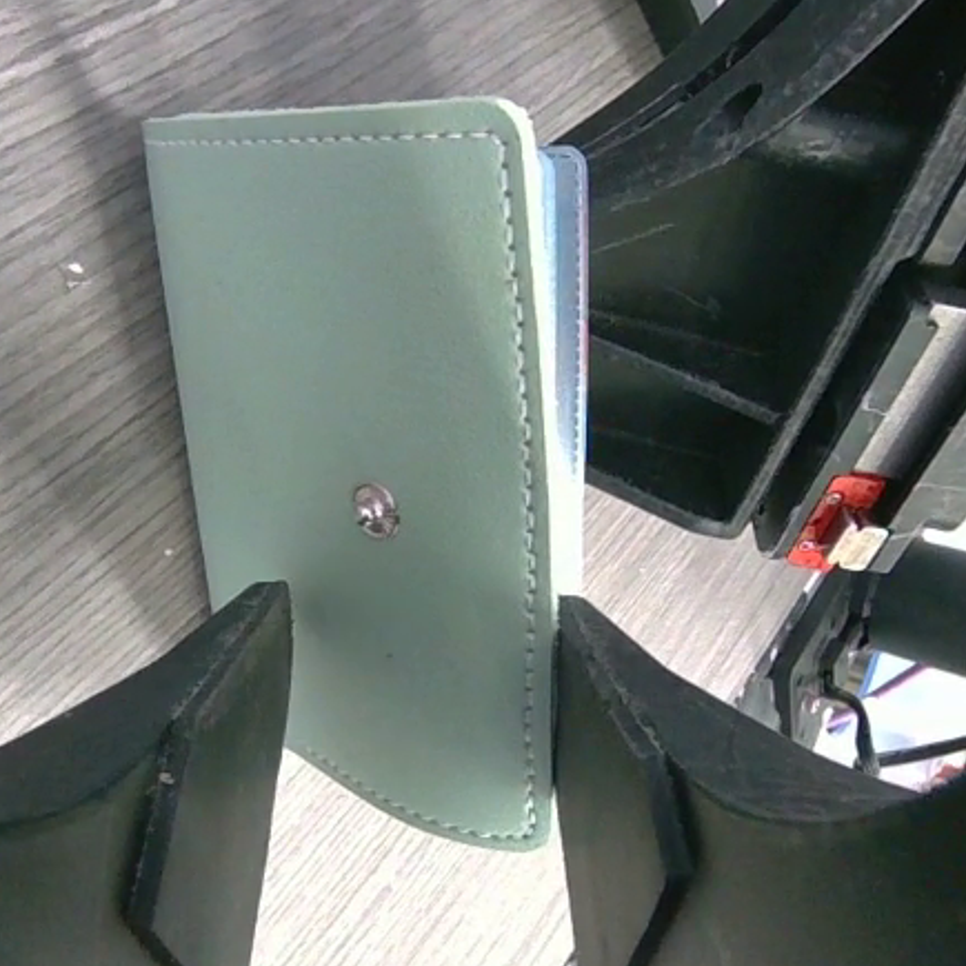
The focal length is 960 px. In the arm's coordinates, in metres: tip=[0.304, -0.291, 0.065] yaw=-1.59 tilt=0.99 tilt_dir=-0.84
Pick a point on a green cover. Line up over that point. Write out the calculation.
Green cover: at (354, 247)
Going straight down, the gripper lands at: (212, 532)
Gap right in the picture ≈ -0.013 m (as if seen from straight overhead; perspective puts the point's pixel right of the landing spot)
Gap up in the picture ≈ 0.054 m
Picture right, in the arm's axes = (cos(yaw), sin(yaw)) = (cos(-1.59), sin(-1.59)) = (-0.019, -1.000)
Picture up, in the arm's axes = (-sin(yaw), cos(yaw)) = (1.000, -0.019)
Move = gap right × picture right + gap up × picture up = -0.013 × (-0.019, -1.000) + 0.054 × (1.000, -0.019) = (0.054, 0.012) m
Target = tip + move = (0.304, -0.291) + (0.054, 0.012) = (0.358, -0.279) m
Length of the move = √(0.054² + 0.012²) = 0.055 m
Lined up before moving (within 0.02 m)? 0.055 ≥ 0.02, so no
